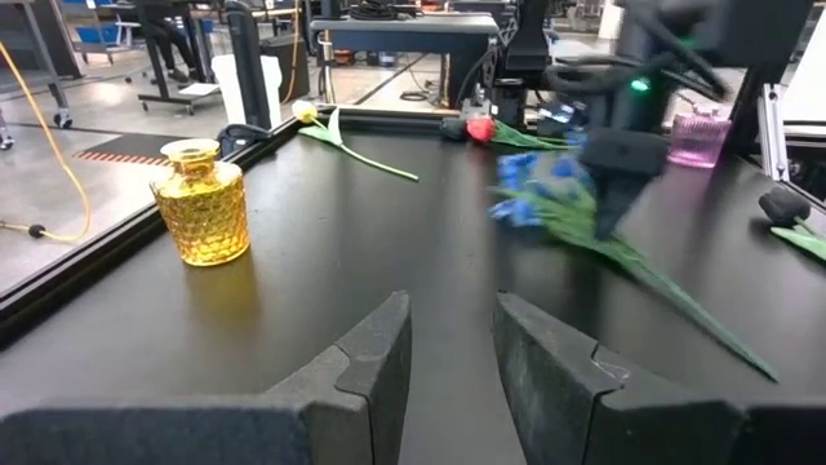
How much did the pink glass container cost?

The photo can't show what the pink container cost.

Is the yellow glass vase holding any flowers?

No, it's empty.

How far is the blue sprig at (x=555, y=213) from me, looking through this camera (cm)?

41.3 cm.

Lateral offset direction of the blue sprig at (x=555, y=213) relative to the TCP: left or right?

Right.

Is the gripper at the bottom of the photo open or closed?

It's open.

